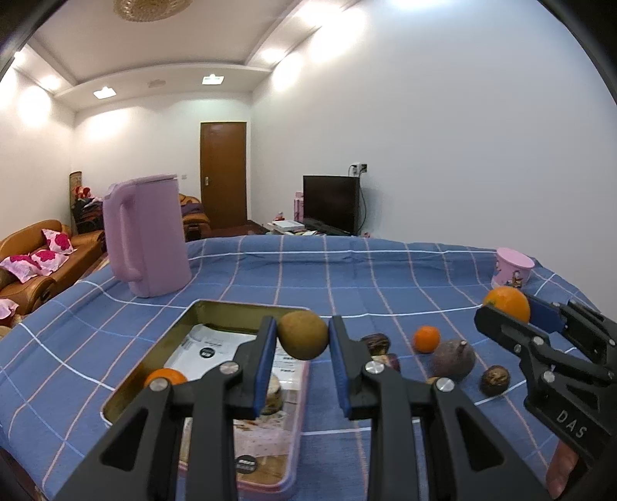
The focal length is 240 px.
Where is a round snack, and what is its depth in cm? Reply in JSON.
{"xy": [303, 333], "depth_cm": 11.0}
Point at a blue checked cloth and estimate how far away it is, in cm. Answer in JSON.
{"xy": [356, 275], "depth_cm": 44.3}
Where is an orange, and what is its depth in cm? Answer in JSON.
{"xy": [427, 338], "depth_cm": 24.0}
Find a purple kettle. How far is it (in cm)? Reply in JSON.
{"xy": [144, 234], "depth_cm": 33.3}
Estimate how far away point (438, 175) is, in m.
1.121
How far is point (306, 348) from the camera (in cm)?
10.9
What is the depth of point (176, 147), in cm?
335.1
